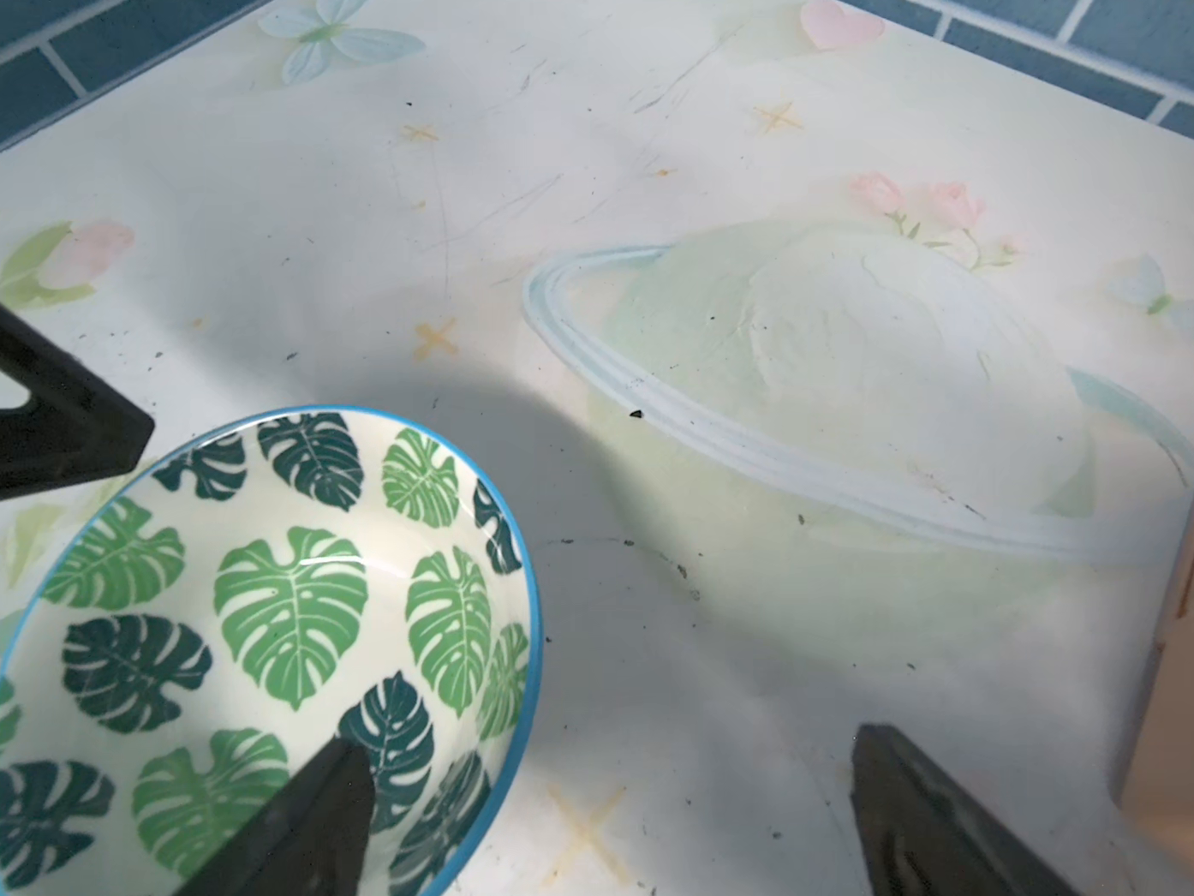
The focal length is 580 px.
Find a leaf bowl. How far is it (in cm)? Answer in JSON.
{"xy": [294, 593], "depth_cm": 17.8}
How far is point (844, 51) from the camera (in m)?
0.352
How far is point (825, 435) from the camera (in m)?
0.230
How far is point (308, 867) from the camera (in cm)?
7.6
